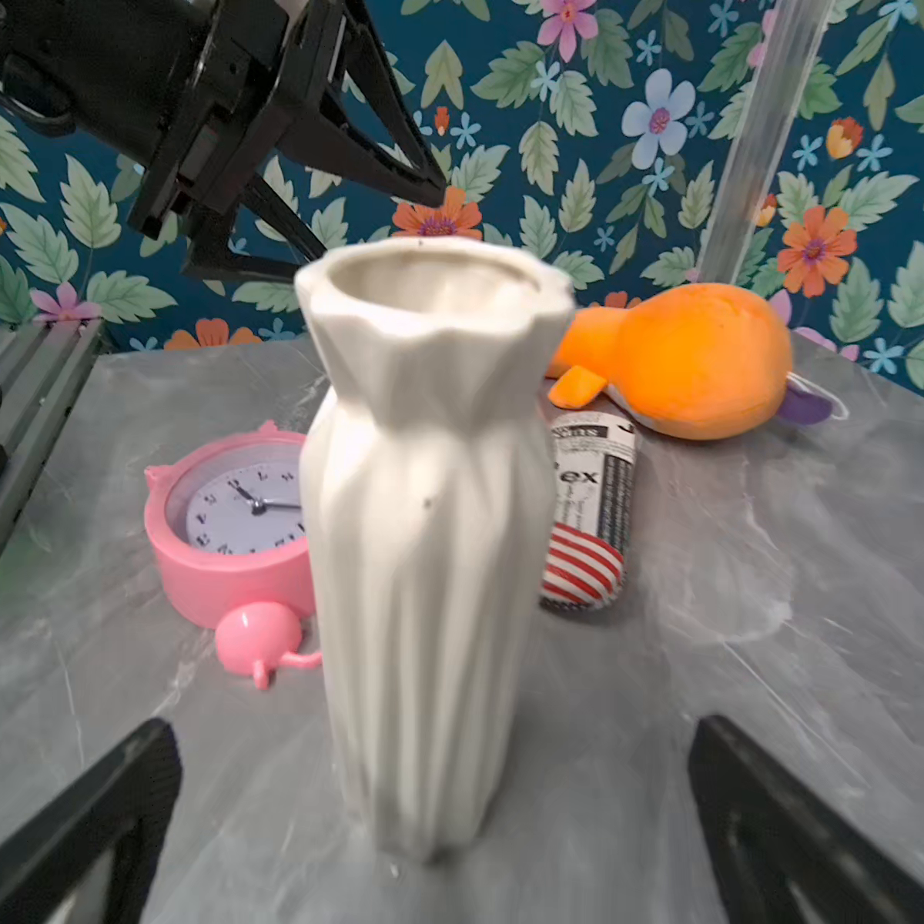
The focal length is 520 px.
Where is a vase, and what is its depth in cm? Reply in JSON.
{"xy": [409, 540], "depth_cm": 10.4}
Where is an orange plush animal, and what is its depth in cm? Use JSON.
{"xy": [686, 357], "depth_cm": 33.3}
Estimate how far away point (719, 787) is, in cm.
8.6
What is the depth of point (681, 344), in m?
0.335
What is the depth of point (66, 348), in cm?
47.3
